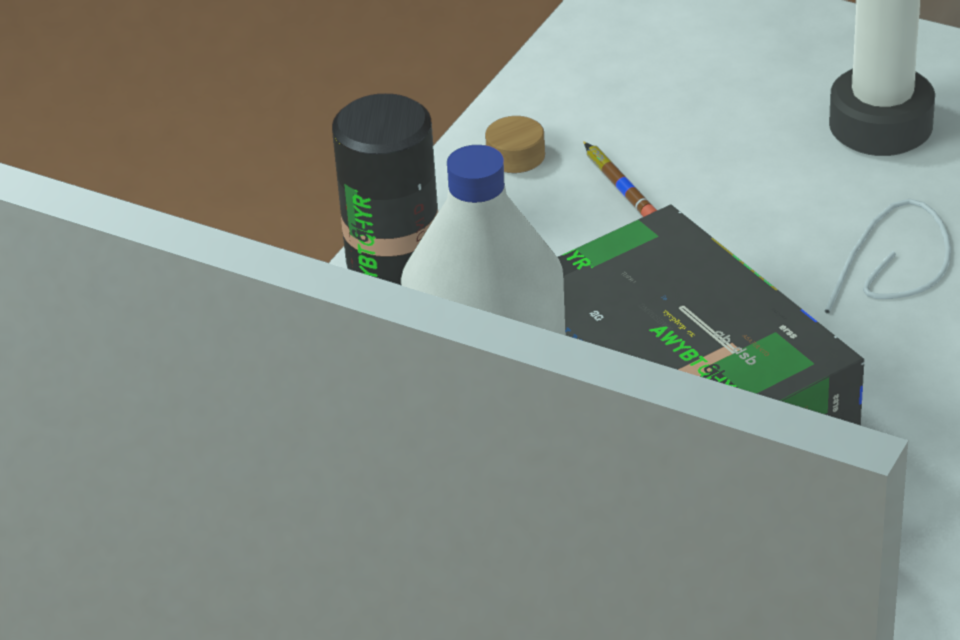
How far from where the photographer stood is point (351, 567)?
1095 mm

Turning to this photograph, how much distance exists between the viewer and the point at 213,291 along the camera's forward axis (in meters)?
1.031

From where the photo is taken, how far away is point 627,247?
5.599 feet

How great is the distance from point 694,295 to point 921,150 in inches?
12.27

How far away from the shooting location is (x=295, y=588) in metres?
1.123

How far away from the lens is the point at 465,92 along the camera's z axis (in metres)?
3.260

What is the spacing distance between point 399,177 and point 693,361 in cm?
25.1

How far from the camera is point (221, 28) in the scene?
3395mm

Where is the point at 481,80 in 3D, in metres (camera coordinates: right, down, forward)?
(0.002, -0.296, 3.278)

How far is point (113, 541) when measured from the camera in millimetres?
1168

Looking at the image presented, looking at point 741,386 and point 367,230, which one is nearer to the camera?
point 741,386

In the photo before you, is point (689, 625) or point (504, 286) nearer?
point (689, 625)

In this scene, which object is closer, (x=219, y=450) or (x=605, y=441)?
(x=605, y=441)

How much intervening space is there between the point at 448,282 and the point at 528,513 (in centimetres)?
40.0

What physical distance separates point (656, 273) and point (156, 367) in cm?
65.6

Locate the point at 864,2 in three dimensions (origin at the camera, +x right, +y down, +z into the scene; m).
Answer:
(0.266, -0.220, 1.836)

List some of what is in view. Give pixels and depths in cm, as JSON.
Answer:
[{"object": "pen", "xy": [619, 179], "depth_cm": 187.1}, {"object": "cylinder", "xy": [517, 142], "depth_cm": 189.1}]

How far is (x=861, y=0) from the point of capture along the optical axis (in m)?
1.839
